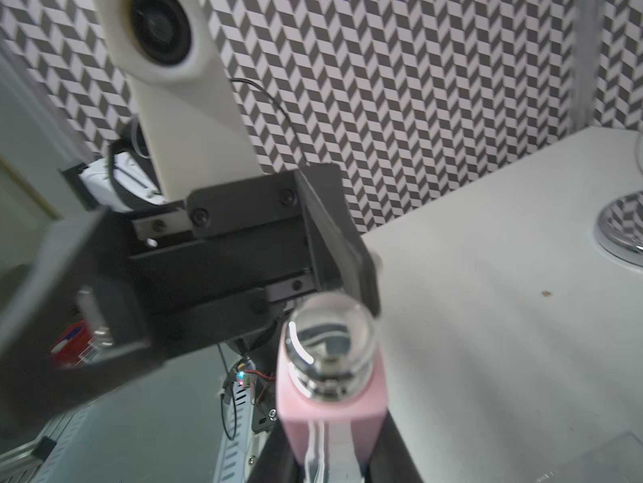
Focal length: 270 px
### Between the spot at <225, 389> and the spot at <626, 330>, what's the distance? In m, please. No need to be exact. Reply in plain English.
Close to 0.49 meters.

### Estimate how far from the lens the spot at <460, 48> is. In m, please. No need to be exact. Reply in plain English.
It's roughly 0.53 meters from the lens.

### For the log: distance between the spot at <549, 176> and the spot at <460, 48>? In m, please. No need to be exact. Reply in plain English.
Somewhere around 0.29 meters.

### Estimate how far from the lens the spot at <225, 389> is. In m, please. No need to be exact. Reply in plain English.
Its depth is about 0.40 meters.

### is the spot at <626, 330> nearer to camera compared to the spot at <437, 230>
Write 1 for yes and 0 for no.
1

